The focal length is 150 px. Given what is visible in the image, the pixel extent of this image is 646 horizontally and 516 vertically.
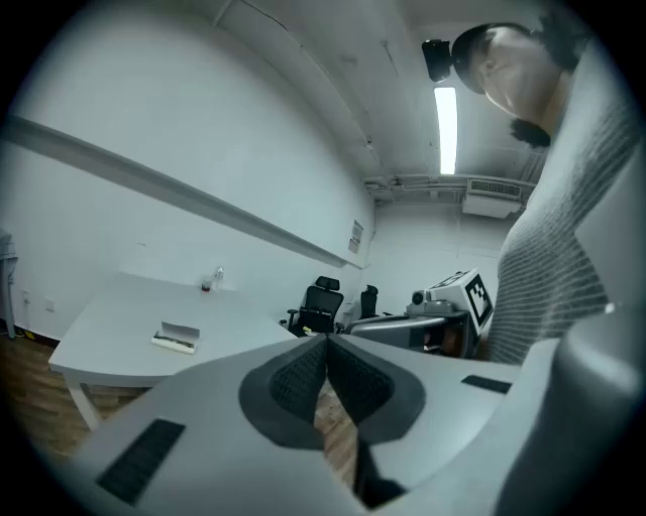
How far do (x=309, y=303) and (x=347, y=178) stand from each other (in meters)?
1.939

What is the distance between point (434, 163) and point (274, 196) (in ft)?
7.509

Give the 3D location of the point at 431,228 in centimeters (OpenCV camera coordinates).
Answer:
(200.9, -55.1, 246.0)

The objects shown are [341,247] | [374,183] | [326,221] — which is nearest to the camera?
[326,221]

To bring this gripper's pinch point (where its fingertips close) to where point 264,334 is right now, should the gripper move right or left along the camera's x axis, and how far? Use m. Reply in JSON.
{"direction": "left", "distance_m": 0.329}

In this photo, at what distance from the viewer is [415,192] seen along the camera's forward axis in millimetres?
2690

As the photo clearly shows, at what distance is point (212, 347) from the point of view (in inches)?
18.78

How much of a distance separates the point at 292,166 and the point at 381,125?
4.444ft

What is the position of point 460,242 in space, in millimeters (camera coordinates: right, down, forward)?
(2378, -268, 2105)

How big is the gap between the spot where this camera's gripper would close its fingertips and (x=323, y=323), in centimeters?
178.6

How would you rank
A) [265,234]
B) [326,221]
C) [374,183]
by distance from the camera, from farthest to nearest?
[374,183] > [326,221] > [265,234]

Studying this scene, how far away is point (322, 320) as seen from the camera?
174.2 cm

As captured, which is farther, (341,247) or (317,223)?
(341,247)

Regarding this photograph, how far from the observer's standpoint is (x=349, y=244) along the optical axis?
8.256ft

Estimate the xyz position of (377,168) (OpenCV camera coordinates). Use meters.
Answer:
(0.874, -1.458, 2.203)

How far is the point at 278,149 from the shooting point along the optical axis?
49.06 inches

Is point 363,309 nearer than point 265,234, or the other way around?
point 265,234

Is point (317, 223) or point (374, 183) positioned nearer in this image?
point (317, 223)

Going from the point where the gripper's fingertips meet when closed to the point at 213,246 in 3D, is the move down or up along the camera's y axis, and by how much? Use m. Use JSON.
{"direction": "up", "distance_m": 0.149}

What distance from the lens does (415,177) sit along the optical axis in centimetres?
222.9

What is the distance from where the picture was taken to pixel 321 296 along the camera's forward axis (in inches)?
79.62

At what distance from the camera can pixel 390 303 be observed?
2635 millimetres

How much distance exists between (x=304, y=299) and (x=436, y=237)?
2526 mm

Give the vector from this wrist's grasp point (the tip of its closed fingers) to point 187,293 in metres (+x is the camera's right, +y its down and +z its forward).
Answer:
(-0.949, 0.196, 0.722)

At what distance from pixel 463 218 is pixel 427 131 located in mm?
1665

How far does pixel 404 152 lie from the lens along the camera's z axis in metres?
1.855

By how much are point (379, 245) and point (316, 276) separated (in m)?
1.581
